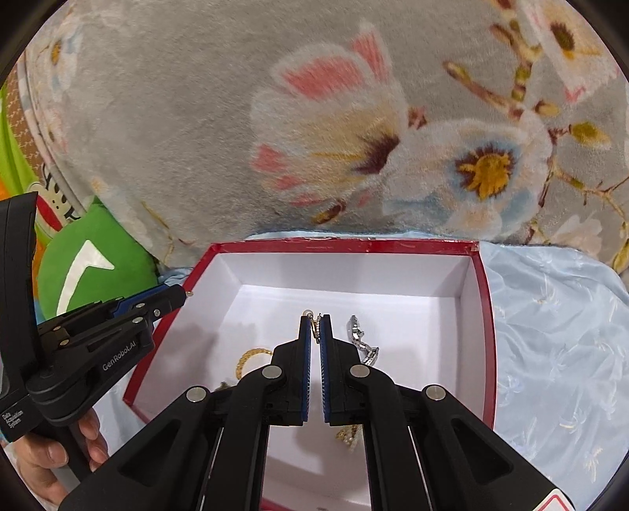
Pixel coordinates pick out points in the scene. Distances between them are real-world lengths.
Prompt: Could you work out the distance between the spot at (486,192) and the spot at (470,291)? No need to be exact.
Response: 11 cm

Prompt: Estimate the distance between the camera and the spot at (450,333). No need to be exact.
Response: 23 cm

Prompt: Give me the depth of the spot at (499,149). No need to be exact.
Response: 17 cm

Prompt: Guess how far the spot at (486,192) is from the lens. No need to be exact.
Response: 21 cm

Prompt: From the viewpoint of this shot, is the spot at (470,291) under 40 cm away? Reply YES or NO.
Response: YES

